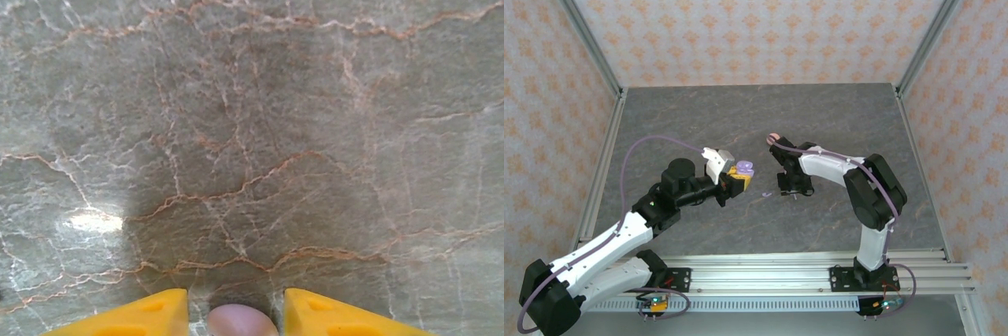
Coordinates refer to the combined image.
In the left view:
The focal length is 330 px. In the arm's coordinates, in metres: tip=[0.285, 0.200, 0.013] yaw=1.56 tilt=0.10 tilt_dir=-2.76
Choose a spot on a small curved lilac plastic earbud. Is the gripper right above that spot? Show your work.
Small curved lilac plastic earbud: pixel (243, 333)
Where the gripper would land: (237, 303)
Gap right in the picture: about 0.002 m
Gap up in the picture: about -0.002 m
Picture right, in the arm's axes = (cos(yaw), sin(yaw)) = (cos(1.56), sin(1.56)) = (0.011, 1.000)
Picture up, in the arm's axes = (-sin(yaw), cos(yaw)) = (-1.000, 0.011)
Move = gap right * picture right + gap up * picture up = 0.002 * (0.011, 1.000) + (-0.002) * (-1.000, 0.011) = (0.002, 0.002) m
Goal = tip + move = (0.285, 0.200) + (0.002, 0.002) = (0.287, 0.202) m
Distance to move = sqrt(0.002^2 + 0.002^2) = 0.003 m
Lined up (within 0.02 m)? 0.003 < 0.02, so yes
